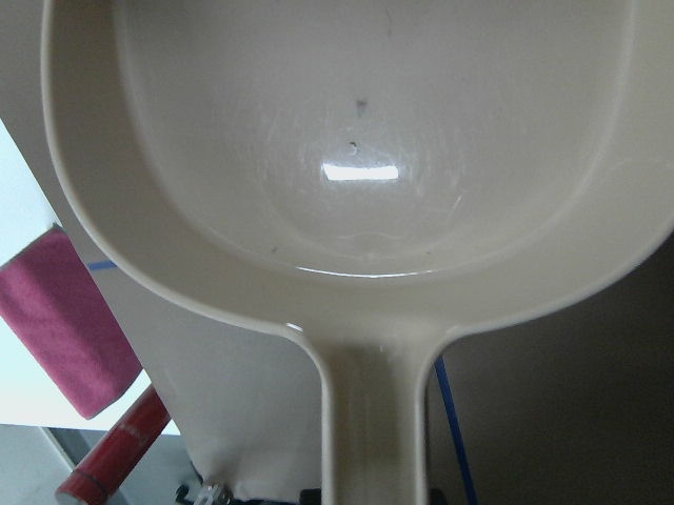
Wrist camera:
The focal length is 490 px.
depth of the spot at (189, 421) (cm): 62.1
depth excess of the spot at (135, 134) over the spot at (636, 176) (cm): 3.2
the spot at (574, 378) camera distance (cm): 47.2
